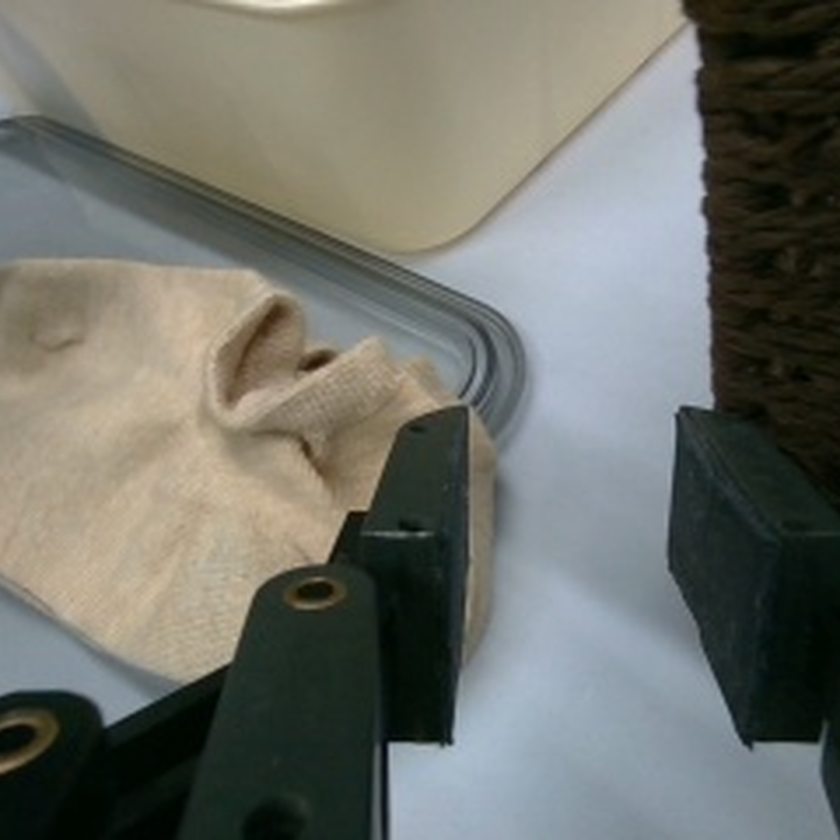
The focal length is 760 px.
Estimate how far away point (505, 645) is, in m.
0.144
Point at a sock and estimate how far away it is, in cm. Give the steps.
Location: (124, 435)
Opposite edges: (23, 594), (239, 271)
Size in the image = sqrt((239 - 23)**2 + (594 - 271)**2) = 389 px
Actual size ~ 8.7 cm
Distance from the camera = focal length * actual size / size in the image = 760 * 8.7 / 389 = 17.0 cm
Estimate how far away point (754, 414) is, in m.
0.131
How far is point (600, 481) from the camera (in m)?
0.162
